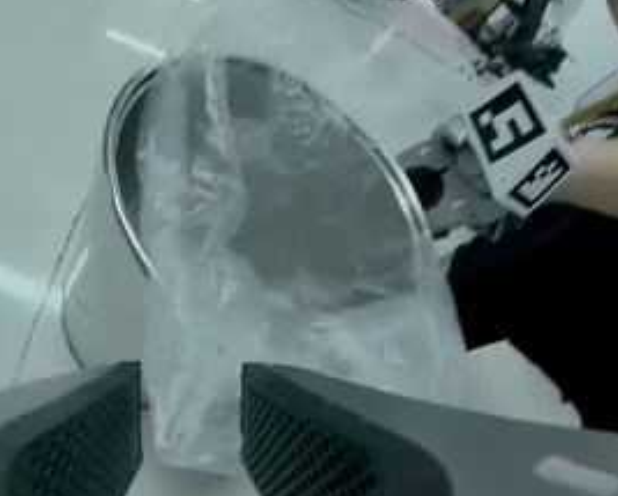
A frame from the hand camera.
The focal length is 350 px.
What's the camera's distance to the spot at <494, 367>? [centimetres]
I'd say 91.3 centimetres.
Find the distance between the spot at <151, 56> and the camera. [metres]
Around 0.617 metres.
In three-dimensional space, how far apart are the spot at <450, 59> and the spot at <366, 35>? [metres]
About 1.409 metres, straight-line.
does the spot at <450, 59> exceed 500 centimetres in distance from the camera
no
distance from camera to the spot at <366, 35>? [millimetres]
It's about 1595 millimetres away.
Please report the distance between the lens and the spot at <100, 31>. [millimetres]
I'd estimate 554 millimetres.
